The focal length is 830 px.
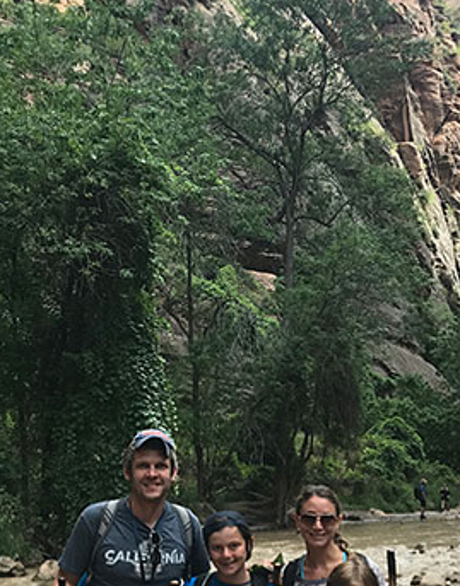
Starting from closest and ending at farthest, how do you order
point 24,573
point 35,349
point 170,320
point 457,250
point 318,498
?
point 318,498, point 24,573, point 35,349, point 170,320, point 457,250

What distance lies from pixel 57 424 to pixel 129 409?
153cm

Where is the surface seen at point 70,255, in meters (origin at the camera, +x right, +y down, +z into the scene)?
(-3.06, -0.68, 16.29)

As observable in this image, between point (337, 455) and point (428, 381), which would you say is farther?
point (428, 381)

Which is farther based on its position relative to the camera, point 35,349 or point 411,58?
point 411,58

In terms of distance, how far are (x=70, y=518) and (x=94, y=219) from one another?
6004mm

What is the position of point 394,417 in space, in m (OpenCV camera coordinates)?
(6.78, 5.18, 34.00)

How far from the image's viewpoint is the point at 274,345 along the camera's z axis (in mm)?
24284

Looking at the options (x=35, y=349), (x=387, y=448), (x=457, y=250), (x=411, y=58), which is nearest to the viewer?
(x=35, y=349)

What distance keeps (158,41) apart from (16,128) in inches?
591

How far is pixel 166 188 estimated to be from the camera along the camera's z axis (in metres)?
18.3

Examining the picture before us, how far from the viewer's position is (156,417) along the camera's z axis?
1707 cm

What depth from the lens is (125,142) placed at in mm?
17323

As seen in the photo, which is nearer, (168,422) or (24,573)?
(24,573)

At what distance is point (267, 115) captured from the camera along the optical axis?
36.6 meters

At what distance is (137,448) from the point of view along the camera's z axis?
10.8ft

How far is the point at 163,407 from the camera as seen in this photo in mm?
17351

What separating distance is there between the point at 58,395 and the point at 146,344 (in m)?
2.09

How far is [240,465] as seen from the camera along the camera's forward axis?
25322 mm

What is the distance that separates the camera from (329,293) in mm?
24847

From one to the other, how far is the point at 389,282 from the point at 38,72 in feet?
39.6

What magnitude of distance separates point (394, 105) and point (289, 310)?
33.9 meters

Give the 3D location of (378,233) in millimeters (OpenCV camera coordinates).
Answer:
(5855, -2263, 33428)
